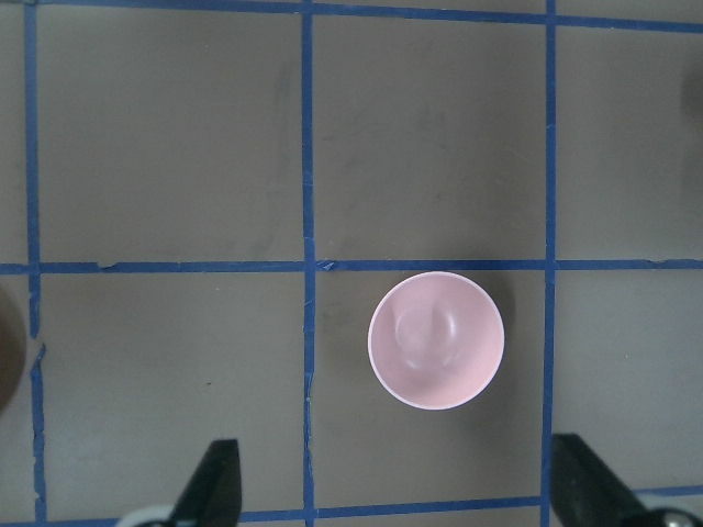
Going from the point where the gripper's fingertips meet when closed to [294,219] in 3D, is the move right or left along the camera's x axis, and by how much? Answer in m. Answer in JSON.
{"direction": "left", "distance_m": 0.066}

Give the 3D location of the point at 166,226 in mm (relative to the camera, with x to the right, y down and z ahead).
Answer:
(-168, -35, 459)

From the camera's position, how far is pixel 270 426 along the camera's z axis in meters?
0.478

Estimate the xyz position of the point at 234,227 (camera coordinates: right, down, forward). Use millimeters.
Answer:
(-108, -34, 466)

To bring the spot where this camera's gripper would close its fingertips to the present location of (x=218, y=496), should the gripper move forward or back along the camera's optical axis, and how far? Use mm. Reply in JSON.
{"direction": "back", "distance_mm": 36}

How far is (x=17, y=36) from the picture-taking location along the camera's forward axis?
1.437 ft

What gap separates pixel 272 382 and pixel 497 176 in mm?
289

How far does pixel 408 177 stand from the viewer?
0.481 m

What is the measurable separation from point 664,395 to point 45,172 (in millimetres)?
630

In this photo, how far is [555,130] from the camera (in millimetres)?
493

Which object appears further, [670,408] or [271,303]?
[670,408]

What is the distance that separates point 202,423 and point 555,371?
13.54 inches

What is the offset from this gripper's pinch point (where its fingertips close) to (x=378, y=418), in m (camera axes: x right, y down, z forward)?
(0.012, 0.090, 0.329)

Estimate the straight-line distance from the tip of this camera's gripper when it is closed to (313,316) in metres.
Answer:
0.321

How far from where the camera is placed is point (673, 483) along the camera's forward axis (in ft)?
1.723

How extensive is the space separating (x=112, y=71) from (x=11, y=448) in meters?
0.348

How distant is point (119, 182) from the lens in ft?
1.486

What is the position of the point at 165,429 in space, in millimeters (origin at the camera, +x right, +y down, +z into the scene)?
(-172, 151, 468)

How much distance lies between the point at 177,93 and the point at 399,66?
0.203 m

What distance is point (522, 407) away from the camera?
50.4 centimetres

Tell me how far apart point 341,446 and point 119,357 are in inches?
8.68

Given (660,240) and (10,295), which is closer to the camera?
(10,295)

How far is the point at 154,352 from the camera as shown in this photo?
0.463 meters

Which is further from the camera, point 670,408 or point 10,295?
point 670,408

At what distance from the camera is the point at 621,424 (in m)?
0.516
